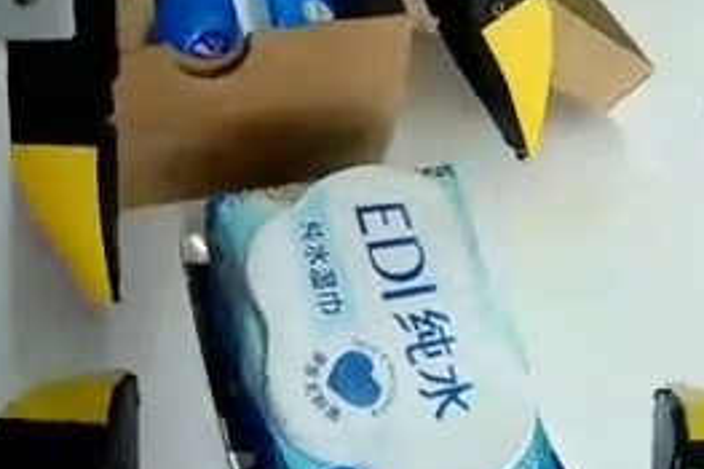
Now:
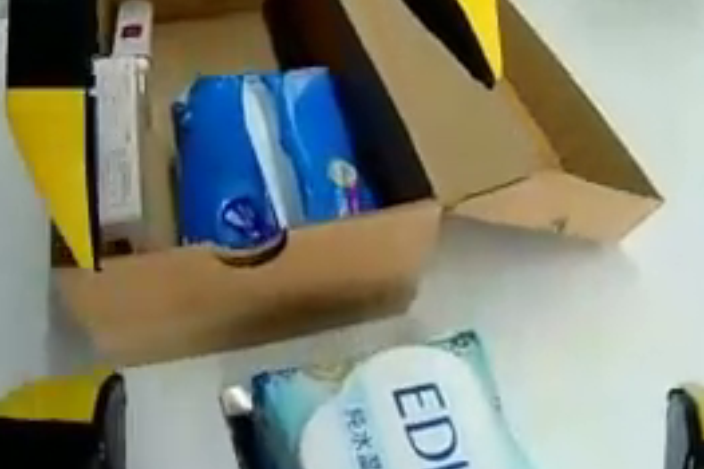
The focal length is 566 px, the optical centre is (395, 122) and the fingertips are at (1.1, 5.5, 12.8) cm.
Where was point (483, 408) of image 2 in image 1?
[456, 239]
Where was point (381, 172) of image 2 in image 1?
[354, 0]
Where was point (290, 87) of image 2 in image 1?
out of view
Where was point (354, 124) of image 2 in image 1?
out of view
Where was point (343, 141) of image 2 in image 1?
out of view
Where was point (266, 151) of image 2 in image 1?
out of view
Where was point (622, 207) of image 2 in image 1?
[610, 65]
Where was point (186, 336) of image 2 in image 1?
[146, 170]
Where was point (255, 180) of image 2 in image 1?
[227, 14]
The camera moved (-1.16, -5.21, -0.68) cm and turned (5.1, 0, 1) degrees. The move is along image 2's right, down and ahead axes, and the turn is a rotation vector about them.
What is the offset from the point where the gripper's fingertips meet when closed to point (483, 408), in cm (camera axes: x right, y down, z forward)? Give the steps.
Same point in image 1: (456, 239)
Lens distortion: too large to triangulate
Estimated depth ≈ 18.8 cm
Right of the camera ≈ 3.2 cm
Down from the camera ≈ 10.5 cm
Offset = (right, down, depth) − fingertips = (3.2, 10.5, 18.8) − (1.1, 5.5, 12.8) = (2.1, 5.0, 6.0) cm
Between the fingers? no
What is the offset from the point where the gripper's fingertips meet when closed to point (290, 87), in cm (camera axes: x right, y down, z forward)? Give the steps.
Same point in image 1: out of view, so can't triangulate
Estimated depth ≈ 30.8 cm
Right of the camera = (x − centre x) × depth / focal length = (290 − 395) × 30.8 / 566 = -5.7 cm
Down from the camera = (y − centre y) × depth / focal length = (87 − 122) × 30.8 / 566 = -1.9 cm
Offset = (right, down, depth) − fingertips = (-5.7, -1.9, 30.8) − (1.1, 5.5, 12.8) = (-6.8, -7.4, 18.0) cm
Between the fingers? no
